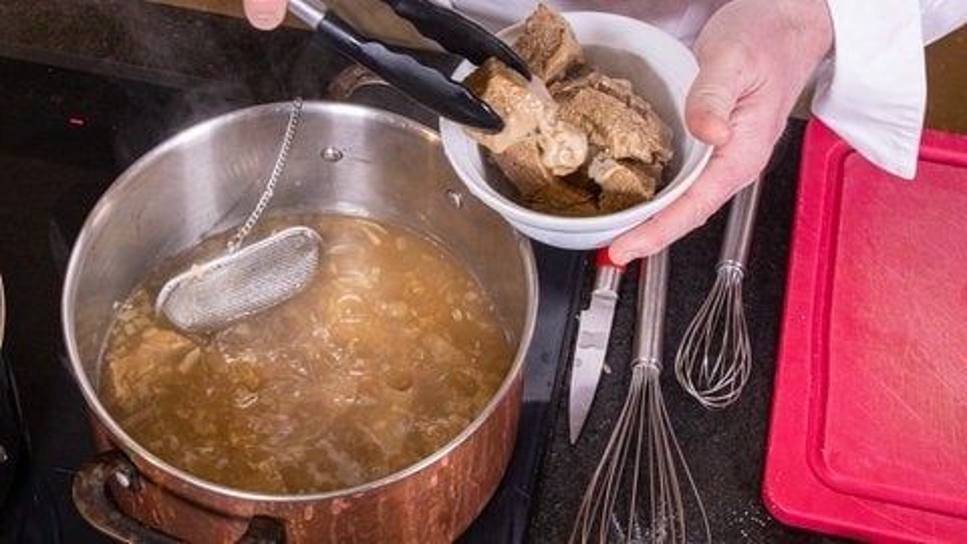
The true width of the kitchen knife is 0.7 inches.
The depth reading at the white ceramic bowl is 39.9 inches.
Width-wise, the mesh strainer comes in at 1.8 inches.
